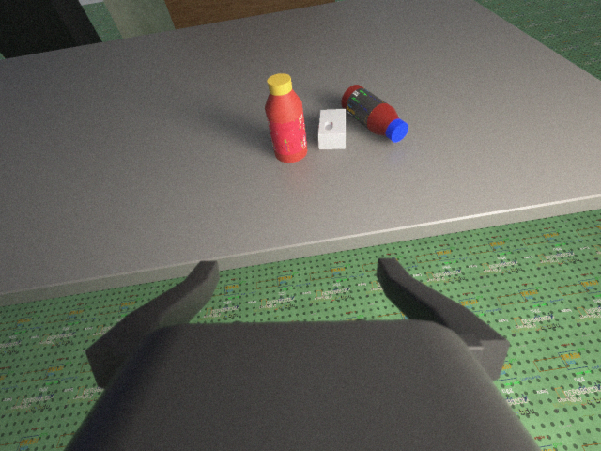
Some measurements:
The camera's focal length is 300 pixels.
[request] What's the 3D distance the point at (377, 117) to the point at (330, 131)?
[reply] ~3 inches
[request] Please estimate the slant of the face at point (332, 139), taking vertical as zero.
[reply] ~1°
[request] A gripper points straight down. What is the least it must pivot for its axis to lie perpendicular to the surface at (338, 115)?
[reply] ~0°
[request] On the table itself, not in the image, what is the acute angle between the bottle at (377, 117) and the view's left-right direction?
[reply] ~62°
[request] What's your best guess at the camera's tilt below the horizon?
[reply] ~51°
